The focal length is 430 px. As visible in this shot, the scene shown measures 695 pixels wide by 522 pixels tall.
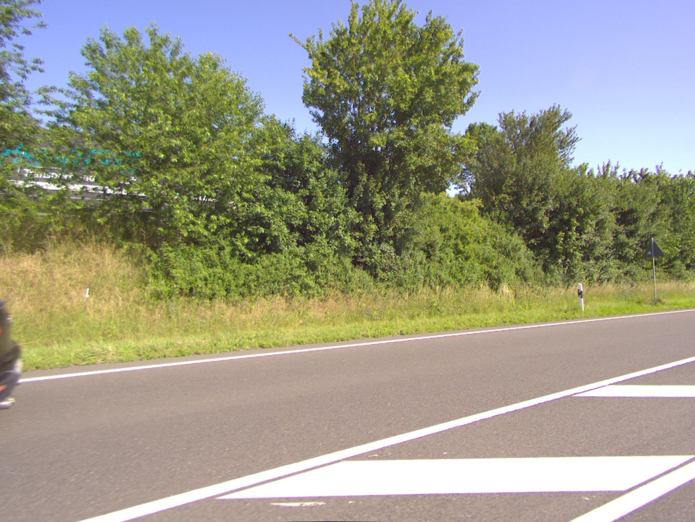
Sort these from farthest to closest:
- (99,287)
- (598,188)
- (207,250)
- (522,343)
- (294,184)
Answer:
(598,188) → (294,184) → (207,250) → (522,343) → (99,287)

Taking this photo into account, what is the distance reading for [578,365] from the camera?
6.54m

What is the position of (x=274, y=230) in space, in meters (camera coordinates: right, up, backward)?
(-2.04, 0.81, -11.78)

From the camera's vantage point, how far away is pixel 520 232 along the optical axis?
2142cm

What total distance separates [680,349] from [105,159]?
13.9m

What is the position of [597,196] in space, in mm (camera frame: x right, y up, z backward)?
(12205, 3027, -21394)

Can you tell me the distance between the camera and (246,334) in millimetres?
8605

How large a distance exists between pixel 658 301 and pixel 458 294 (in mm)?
9222

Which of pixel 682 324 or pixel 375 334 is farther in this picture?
pixel 682 324

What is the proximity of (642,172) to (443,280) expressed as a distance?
20.1 m

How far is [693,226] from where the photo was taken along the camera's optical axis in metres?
29.3

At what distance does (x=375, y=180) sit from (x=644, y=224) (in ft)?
62.2

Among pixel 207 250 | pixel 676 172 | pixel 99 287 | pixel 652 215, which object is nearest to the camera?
pixel 99 287

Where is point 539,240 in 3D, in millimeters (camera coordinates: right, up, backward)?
(9389, 973, -21286)

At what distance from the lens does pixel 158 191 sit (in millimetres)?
11164

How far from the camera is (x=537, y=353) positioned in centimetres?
720

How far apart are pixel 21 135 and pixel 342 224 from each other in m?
8.93

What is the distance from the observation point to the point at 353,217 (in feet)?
44.6

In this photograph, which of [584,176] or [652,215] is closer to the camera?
[584,176]

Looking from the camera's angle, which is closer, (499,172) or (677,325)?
(677,325)

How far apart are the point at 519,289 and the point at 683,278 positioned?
18.5 m

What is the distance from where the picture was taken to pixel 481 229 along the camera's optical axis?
1933 centimetres

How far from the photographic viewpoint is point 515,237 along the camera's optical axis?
19.4m
